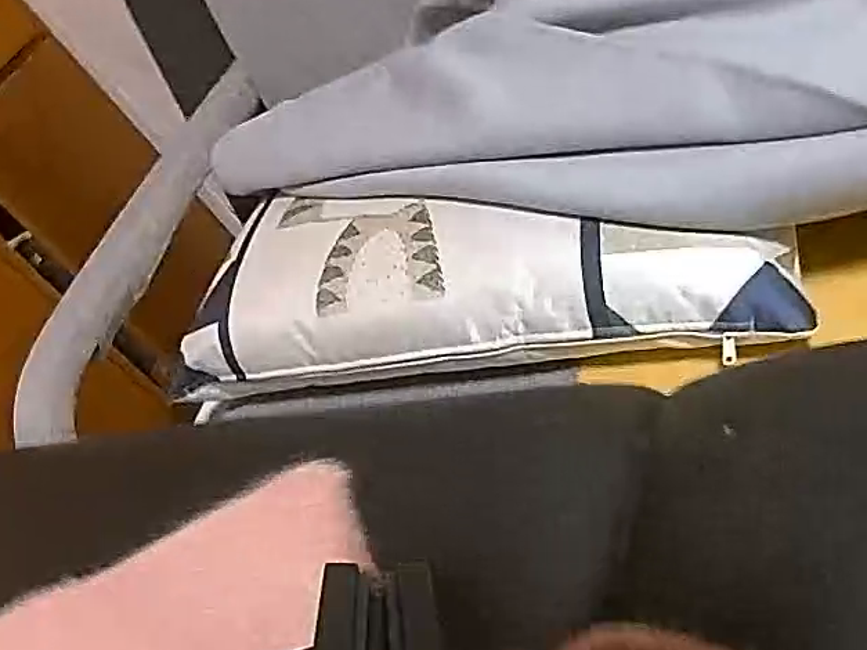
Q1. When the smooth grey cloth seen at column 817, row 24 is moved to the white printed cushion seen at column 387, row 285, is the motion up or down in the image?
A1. down

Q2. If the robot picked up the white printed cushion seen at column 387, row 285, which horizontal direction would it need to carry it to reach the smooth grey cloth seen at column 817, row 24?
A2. right

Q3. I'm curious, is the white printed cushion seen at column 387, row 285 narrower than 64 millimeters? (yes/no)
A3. no

